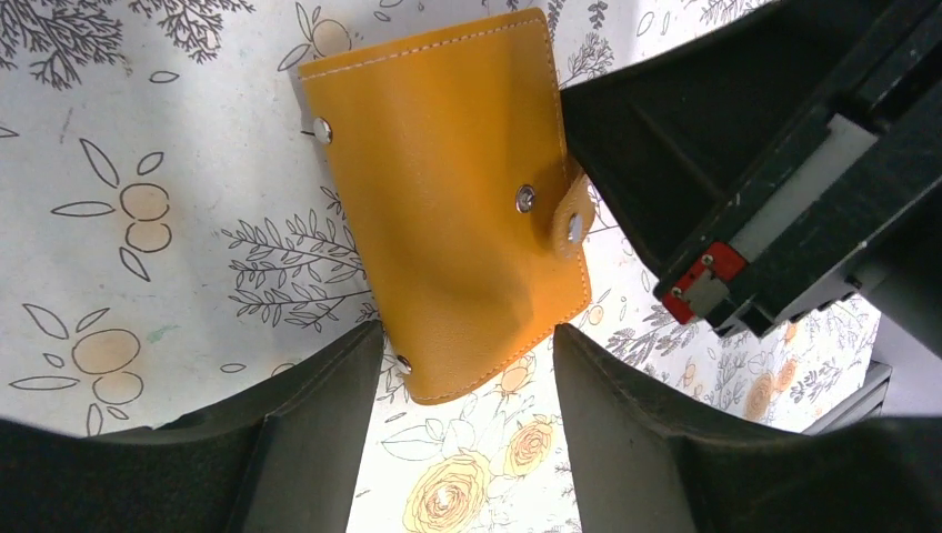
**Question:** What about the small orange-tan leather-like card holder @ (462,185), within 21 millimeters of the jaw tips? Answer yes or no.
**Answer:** No

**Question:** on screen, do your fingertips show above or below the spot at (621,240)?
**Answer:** Below

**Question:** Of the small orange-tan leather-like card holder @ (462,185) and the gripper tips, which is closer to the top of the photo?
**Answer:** The small orange-tan leather-like card holder @ (462,185)

